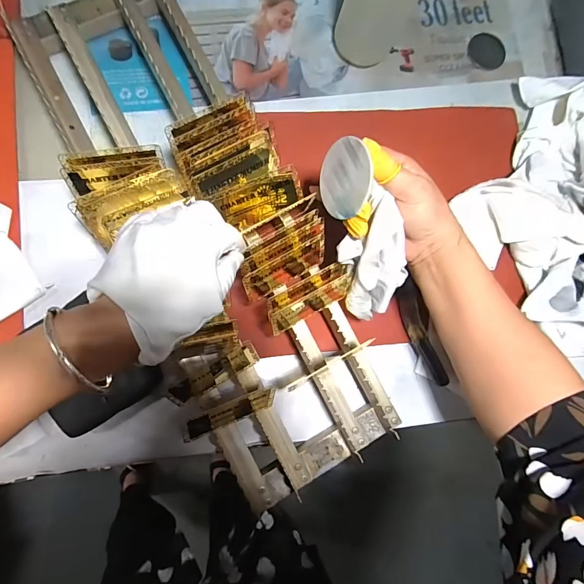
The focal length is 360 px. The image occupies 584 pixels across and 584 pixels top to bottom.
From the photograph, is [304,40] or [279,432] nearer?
[279,432]

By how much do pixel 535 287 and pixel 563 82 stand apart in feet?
0.823

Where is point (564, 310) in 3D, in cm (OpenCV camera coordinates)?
(31.4, 2.3, 43.5)

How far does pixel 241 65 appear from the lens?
1.433 feet

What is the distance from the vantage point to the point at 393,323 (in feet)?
1.338

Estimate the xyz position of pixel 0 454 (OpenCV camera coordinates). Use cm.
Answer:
(-27.8, 15.5, 32.1)

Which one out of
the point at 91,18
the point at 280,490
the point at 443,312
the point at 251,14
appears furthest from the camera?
the point at 251,14

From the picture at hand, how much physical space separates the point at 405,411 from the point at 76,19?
56.2 centimetres

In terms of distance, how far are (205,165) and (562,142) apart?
1.446 ft

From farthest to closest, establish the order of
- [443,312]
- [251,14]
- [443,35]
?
[443,35] → [251,14] → [443,312]

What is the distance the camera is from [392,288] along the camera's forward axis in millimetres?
328

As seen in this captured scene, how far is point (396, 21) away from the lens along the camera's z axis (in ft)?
1.461

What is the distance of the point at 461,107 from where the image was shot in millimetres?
471

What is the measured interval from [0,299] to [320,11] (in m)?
0.499

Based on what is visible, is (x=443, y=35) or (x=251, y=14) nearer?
(x=251, y=14)

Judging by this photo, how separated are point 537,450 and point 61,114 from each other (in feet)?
1.721

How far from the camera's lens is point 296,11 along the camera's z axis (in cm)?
45.9

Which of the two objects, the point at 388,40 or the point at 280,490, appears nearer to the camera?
the point at 280,490

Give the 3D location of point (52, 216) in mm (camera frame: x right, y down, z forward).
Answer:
(-261, -81, 376)

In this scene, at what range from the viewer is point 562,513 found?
22.5 centimetres

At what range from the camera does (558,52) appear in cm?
52.7

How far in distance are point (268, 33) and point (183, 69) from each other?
11.5 centimetres

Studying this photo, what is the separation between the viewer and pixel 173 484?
1.130m
